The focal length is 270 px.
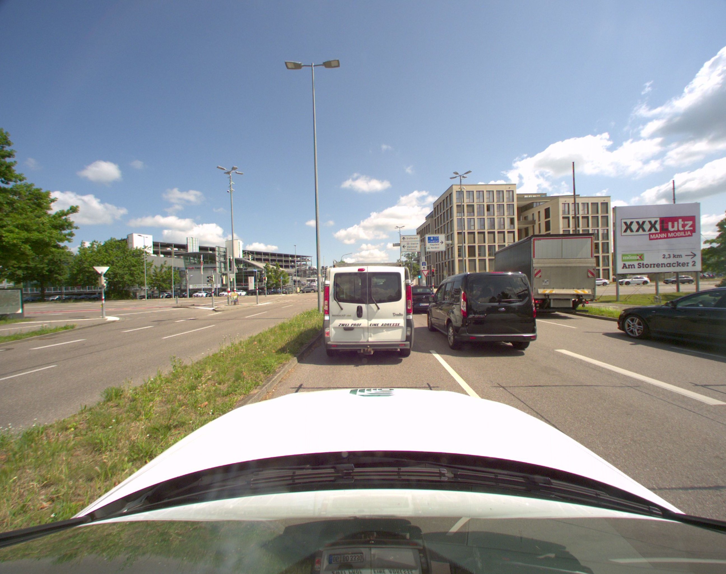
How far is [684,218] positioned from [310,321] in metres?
23.6

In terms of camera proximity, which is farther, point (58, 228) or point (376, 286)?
point (58, 228)

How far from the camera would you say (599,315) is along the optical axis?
12.2m

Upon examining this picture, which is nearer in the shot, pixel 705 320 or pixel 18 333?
pixel 705 320

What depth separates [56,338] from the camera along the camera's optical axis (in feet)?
36.1

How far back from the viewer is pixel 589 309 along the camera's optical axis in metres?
13.2

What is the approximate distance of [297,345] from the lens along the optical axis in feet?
21.4

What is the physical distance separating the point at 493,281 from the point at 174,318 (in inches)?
702

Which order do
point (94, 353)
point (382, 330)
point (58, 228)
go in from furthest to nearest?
1. point (58, 228)
2. point (94, 353)
3. point (382, 330)

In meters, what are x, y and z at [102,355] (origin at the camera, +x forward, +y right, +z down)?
(6.90, -6.75, 1.75)

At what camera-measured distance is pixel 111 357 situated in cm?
657

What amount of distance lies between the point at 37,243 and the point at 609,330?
33842mm

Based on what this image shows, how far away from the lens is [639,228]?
673 inches

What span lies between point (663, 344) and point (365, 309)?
747 cm

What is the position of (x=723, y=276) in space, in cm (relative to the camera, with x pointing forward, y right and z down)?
(2521, 3302, -83)

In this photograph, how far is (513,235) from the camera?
71011 millimetres

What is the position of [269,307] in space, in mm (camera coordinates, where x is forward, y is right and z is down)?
(22236, -8051, 1780)

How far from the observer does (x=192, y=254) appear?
73.3 meters

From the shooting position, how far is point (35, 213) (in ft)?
71.9

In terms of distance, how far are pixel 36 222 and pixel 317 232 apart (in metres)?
21.4

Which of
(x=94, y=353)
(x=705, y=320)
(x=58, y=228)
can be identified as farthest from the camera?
(x=58, y=228)

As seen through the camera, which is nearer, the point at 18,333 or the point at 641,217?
the point at 18,333

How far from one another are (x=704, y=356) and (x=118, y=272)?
71.5 metres
